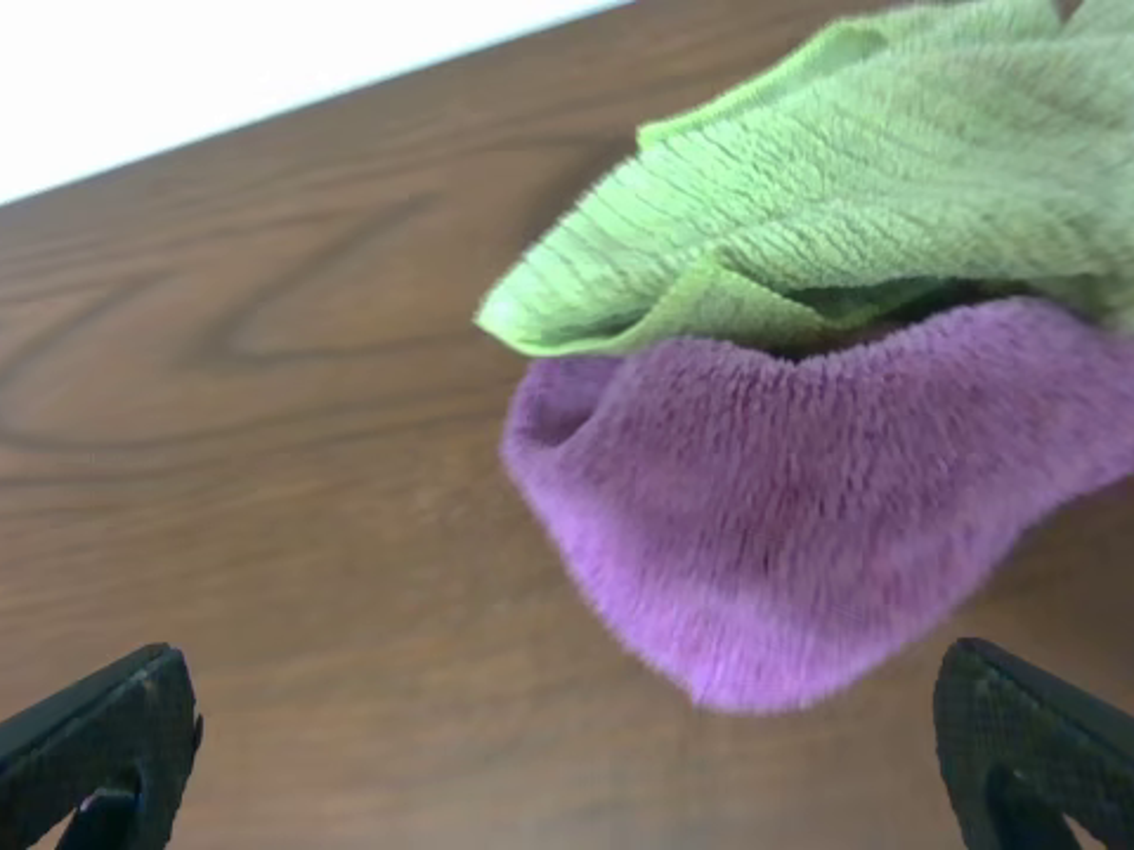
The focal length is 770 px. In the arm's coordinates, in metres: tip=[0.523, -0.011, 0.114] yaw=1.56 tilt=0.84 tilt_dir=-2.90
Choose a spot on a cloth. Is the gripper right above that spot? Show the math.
Cloth: at (981, 140)
Going straight down, the gripper lands at: (675, 714)
Offset right in the picture ~ 0.080 m
Offset up in the picture ~ 0.115 m
Picture right, in the arm's axes = (cos(yaw), sin(yaw)) = (cos(1.56), sin(1.56)) = (0.011, 1.000)
Picture up, in the arm's axes = (-sin(yaw), cos(yaw)) = (-1.000, 0.011)
Move = offset right * picture right + offset up * picture up = 0.080 * (0.011, 1.000) + 0.115 * (-1.000, 0.011) = (-0.114, 0.081) m
Goal = tip + move = (0.523, -0.011) + (-0.114, 0.081) = (0.409, 0.070) m
Distance to move = sqrt((-0.114)**2 + 0.081**2) = 0.140 m
Lined up (within 0.02 m)? 0.140 >= 0.02, so no
